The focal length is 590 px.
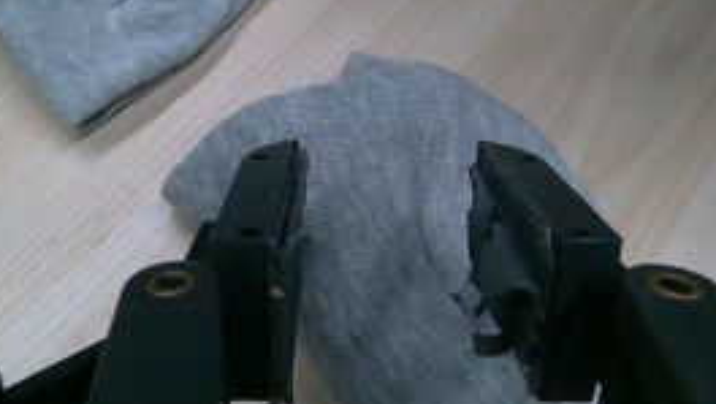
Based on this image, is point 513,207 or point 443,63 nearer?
point 513,207

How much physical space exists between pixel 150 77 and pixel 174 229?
40 mm

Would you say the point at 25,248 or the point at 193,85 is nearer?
the point at 25,248

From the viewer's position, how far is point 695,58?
0.17 meters

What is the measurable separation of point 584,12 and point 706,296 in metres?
0.13

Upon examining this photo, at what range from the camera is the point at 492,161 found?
0.09m

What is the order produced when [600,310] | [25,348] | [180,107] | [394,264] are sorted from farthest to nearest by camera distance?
1. [180,107]
2. [25,348]
3. [394,264]
4. [600,310]

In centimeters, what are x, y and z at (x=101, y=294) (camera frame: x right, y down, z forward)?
(-5.5, 2.0, 12.6)

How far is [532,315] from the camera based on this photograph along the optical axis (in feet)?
0.25

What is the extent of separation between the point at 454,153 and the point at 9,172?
0.10m

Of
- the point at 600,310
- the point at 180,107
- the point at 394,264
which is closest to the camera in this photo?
the point at 600,310

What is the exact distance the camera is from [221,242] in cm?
7.0

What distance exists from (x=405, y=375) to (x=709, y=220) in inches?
3.78

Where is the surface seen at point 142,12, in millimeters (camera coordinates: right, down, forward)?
(-56, -50, 149)

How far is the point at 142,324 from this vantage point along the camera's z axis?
6.2 centimetres

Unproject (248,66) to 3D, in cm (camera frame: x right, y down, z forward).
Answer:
(-3.0, -3.7, 15.6)

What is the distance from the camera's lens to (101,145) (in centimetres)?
14.2

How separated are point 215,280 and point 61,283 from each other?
0.246 ft

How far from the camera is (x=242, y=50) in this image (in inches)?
6.26

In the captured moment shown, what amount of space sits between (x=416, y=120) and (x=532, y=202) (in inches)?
1.37

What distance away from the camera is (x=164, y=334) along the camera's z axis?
61 millimetres

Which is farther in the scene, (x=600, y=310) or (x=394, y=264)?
(x=394, y=264)

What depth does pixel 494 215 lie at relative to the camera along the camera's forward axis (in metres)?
0.09
